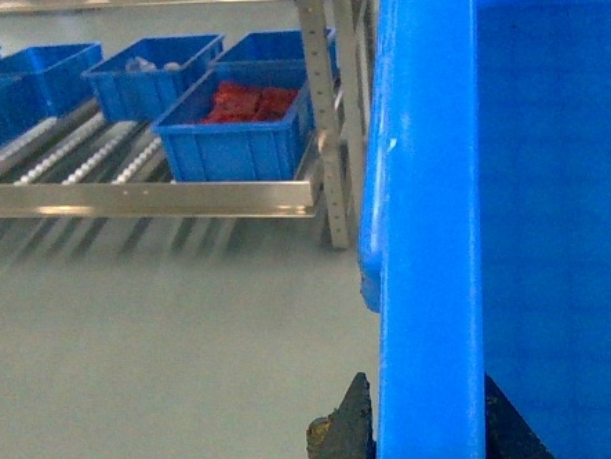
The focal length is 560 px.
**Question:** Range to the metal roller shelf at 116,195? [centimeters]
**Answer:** 145.5 cm, roughly.

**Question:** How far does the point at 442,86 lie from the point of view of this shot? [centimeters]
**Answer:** Maybe 9.3 cm.

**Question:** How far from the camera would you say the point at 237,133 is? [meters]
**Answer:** I'd estimate 1.320 m.

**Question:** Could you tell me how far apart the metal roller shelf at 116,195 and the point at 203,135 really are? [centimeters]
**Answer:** Somewhere around 29.1 cm.

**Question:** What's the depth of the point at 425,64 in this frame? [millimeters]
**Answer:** The depth is 96 mm.

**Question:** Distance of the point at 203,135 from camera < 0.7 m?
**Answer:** no

